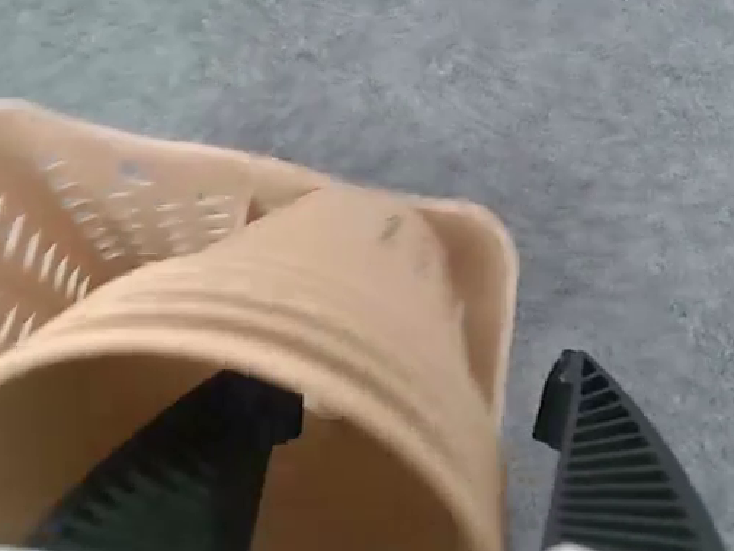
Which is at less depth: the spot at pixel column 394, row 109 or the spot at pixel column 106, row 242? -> spot at pixel column 106, row 242
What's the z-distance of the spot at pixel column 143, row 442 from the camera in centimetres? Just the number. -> 9.8
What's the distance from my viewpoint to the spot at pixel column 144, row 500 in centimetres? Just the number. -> 8.8
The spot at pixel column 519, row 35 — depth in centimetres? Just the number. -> 38.7
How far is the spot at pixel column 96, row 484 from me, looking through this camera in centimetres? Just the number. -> 8.9
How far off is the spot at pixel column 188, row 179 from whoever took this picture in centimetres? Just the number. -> 18.7
